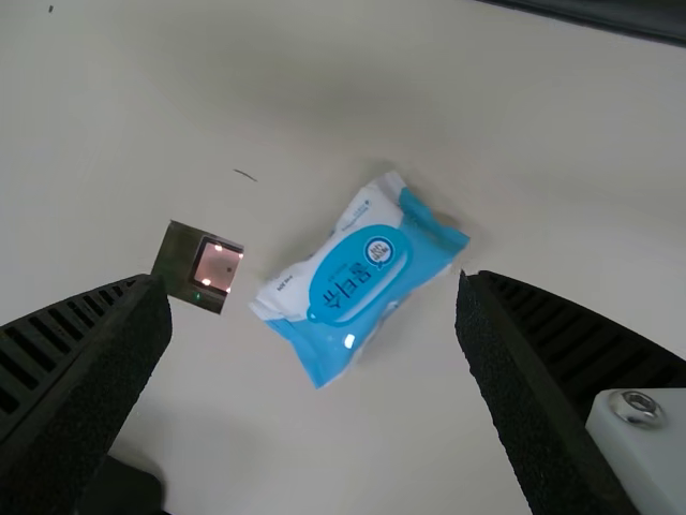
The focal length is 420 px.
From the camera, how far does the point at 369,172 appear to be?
342 mm

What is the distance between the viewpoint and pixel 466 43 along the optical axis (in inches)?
13.48

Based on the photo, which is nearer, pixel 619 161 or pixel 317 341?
pixel 317 341

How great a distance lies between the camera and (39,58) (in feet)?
1.275

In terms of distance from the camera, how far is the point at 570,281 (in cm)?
31.6

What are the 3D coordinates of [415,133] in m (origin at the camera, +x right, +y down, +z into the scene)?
(0.058, -0.100, 0.340)

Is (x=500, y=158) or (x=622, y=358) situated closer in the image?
(x=622, y=358)

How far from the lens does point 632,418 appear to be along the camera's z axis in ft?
0.197

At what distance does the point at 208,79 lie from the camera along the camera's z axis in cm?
36.7

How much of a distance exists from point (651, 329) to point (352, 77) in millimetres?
302

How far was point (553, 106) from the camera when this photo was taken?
0.329m

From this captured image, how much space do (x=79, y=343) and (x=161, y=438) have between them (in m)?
0.307

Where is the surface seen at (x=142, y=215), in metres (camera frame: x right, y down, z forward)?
(-0.174, -0.036, 0.362)

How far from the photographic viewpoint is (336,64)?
0.354 m

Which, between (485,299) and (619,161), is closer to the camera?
(485,299)

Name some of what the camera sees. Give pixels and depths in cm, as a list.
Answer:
- wet wipes pack [359, 274]: 27.8 cm

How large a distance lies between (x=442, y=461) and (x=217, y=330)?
7.99 inches

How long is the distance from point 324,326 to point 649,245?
0.249 meters
